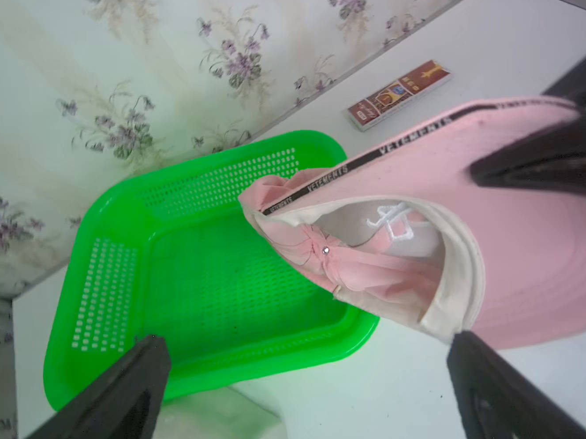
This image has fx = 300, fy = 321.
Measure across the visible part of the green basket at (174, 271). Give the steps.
True size ≈ 27.4 cm
Edges: (170, 167), (222, 386)
Size in pixels = √((222 − 170)² + (386 − 167)²) = 225 px
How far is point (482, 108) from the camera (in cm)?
10.0
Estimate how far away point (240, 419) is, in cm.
30.3
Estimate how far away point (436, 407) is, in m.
0.32
